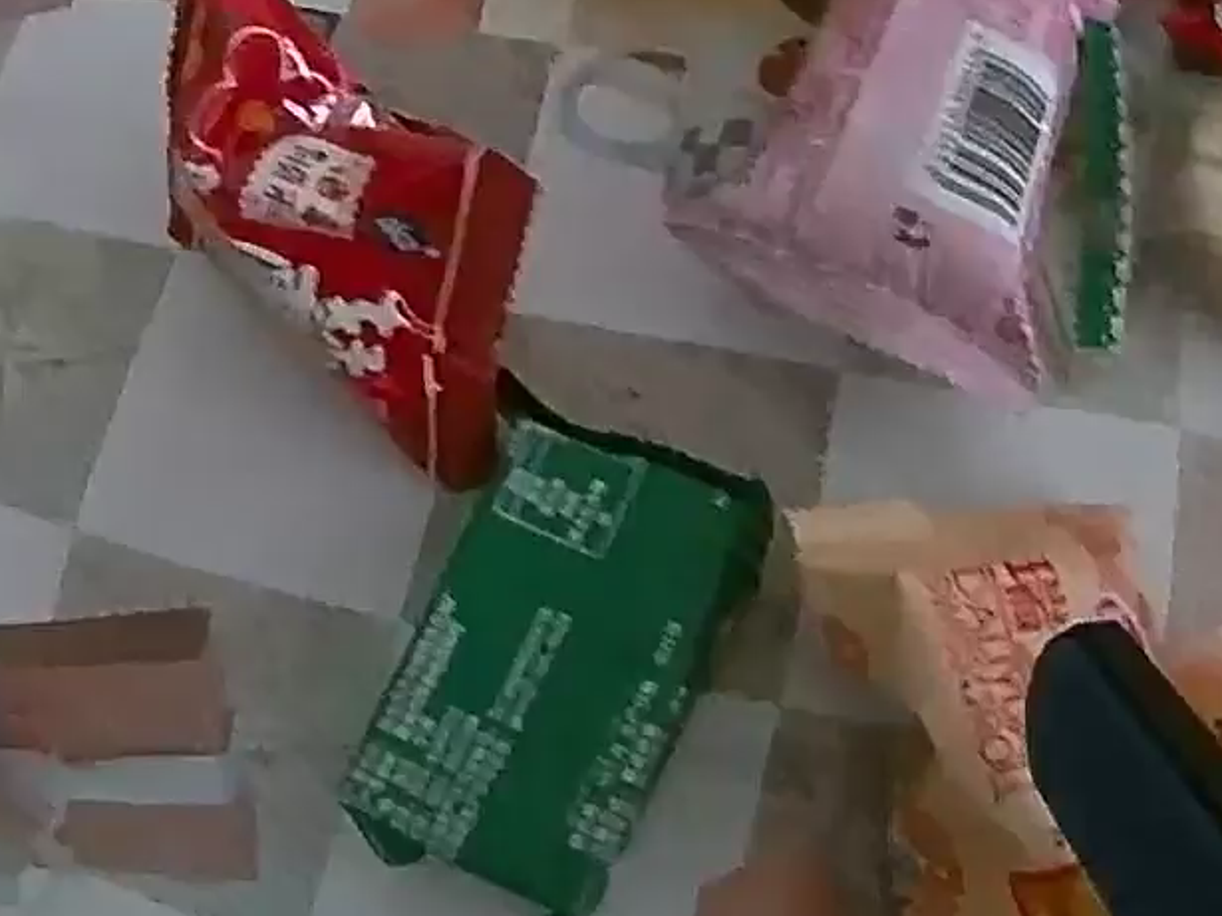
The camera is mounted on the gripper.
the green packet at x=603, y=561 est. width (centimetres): 4.1
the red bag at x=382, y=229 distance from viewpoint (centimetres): 17.7
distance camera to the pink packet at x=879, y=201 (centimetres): 18.4
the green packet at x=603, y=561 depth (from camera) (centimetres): 17.8
